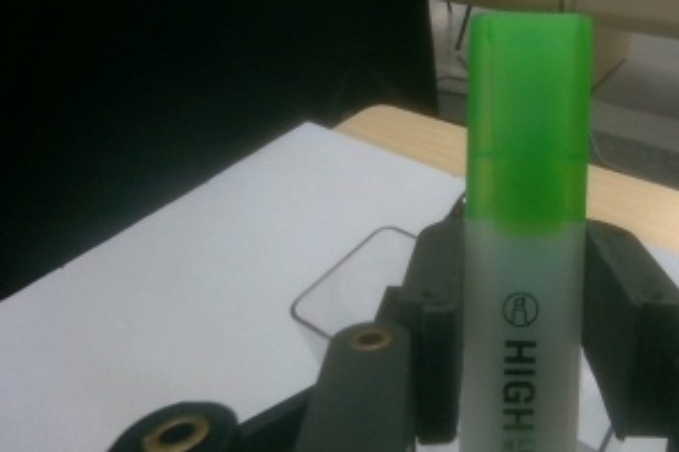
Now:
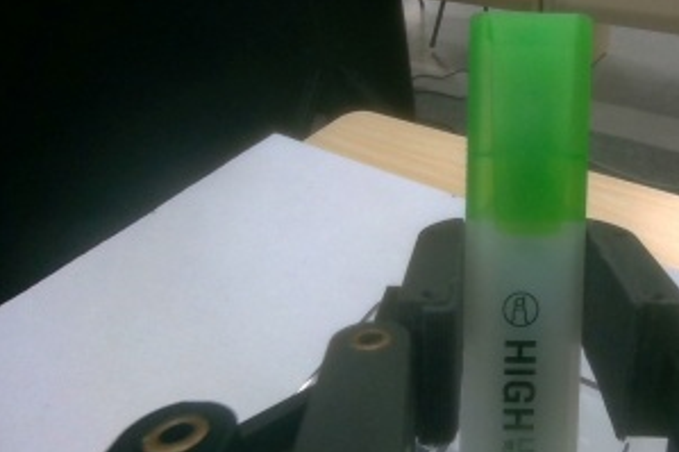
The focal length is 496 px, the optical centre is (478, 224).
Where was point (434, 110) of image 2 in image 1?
[457, 110]
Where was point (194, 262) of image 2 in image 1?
[244, 223]
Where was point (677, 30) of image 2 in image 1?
out of view
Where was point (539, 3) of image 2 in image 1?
[559, 9]
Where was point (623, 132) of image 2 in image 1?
[638, 136]
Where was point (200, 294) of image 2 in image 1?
[249, 247]
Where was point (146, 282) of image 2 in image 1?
[206, 237]
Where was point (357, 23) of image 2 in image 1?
[385, 27]
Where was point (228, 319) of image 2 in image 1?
[271, 265]
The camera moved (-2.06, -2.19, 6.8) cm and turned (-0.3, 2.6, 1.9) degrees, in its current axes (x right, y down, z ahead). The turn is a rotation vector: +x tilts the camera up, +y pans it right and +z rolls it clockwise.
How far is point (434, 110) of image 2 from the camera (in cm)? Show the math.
Match in image 1: (457, 110)
Lens distortion: small
Without the rotation = (457, 110) rotated by (0.3, -2.6, -1.9) degrees = (431, 108)
Parallax in x = 431 - 434 = -3 px, too small to triangulate
Depth by eye ≈ 187.6 cm
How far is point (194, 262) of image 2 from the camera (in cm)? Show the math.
Match in image 1: (244, 223)
Lens distortion: small
Without the rotation = (244, 223) rotated by (0.3, -2.6, -1.9) degrees = (216, 229)
Parallax in y = 229 - 262 = -33 px
Pixels from centre = 229 - 224 = 5 px
Depth = (focal length * move down - pixels from centre * move ahead) / parallax = (496 * (-2.19) - 5 * 6.8) / (-33) = (-1086.24 - 34) / (-33) = -1120.24 / (-33) = 33.9 cm
